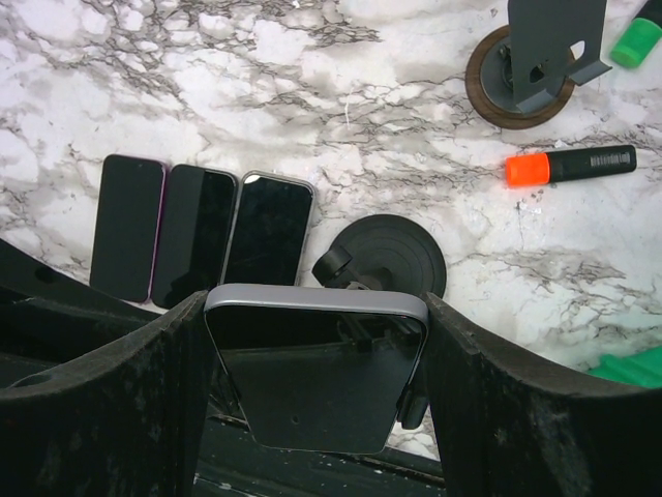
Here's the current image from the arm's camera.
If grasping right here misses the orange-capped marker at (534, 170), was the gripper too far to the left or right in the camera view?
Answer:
Left.
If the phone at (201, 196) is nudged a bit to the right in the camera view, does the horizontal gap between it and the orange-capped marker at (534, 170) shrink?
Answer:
Yes.
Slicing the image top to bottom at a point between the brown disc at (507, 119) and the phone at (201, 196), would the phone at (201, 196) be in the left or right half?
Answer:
Left.
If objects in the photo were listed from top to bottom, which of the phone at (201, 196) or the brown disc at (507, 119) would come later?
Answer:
The phone.
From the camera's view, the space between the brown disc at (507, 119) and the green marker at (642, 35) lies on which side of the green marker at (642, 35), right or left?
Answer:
Left.
